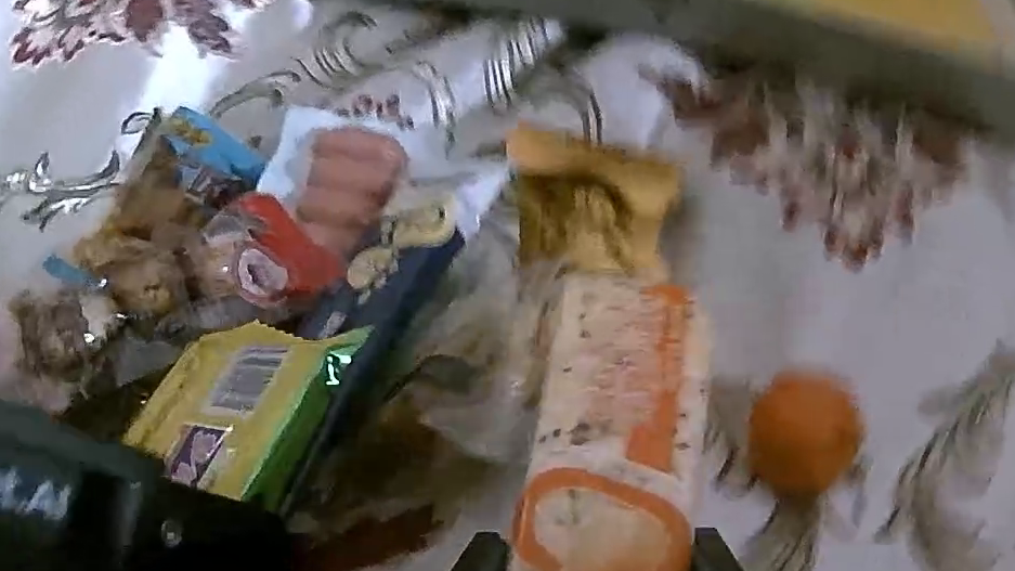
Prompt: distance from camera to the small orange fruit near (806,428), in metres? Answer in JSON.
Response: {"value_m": 0.228}

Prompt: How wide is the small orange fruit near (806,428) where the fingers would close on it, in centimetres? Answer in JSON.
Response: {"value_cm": 3.4}

